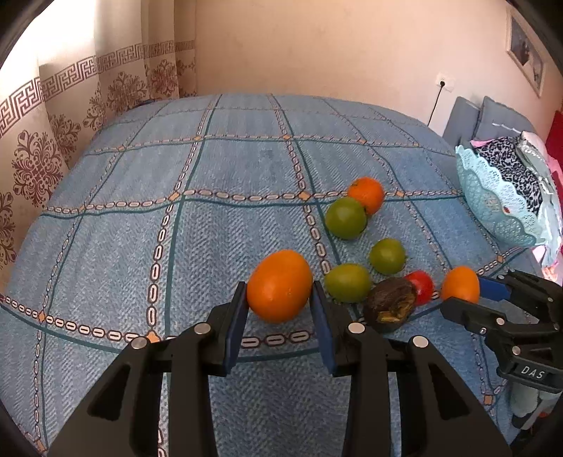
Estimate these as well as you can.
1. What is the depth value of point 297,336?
About 12.6 cm.
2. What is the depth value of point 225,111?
About 34.0 cm.
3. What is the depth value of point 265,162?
About 24.3 cm.
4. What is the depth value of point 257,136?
About 28.5 cm.
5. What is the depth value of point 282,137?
About 29.0 cm.
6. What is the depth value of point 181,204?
About 18.3 cm.
